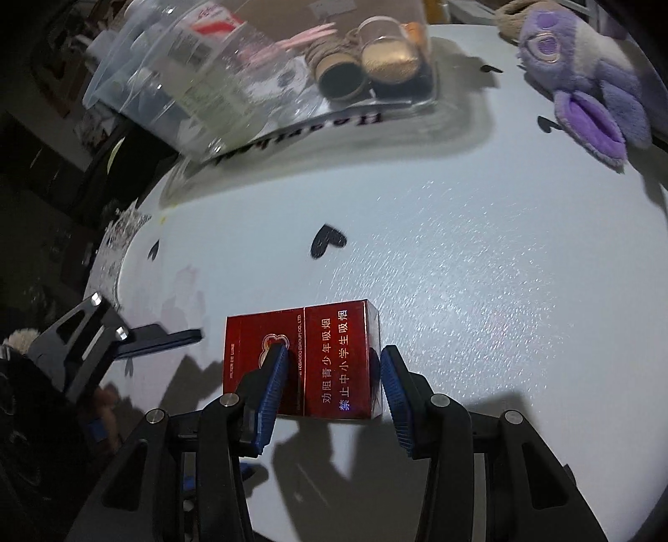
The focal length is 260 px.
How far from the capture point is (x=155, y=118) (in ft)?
0.641

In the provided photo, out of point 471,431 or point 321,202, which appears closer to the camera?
point 471,431

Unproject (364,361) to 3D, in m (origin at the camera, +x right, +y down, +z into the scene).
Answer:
(0.011, 0.031, 0.104)

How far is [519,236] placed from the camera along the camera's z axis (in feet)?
0.379

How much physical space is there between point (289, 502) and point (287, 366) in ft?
0.304

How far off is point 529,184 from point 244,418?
0.628 feet

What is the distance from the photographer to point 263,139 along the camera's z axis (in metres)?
0.241

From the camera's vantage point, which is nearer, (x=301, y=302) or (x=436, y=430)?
(x=436, y=430)

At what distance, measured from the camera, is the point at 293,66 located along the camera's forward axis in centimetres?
22.4

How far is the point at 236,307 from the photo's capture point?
6.87 inches

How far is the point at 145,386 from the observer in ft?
0.633

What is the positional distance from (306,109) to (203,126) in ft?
0.393

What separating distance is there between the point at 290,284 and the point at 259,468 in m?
0.122

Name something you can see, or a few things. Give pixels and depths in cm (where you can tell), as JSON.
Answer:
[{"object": "white tabletop", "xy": [459, 249], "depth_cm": 12.8}, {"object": "purple plush toy", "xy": [584, 83]}, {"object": "clear plastic container", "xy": [234, 71]}, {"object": "red cigarette pack", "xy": [304, 359], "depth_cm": 11.4}]

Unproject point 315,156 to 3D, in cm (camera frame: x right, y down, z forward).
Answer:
(-1.8, -11.2, 20.1)

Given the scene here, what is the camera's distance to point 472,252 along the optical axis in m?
0.124

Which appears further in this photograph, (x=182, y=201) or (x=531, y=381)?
(x=182, y=201)

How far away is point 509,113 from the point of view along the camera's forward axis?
0.466 ft
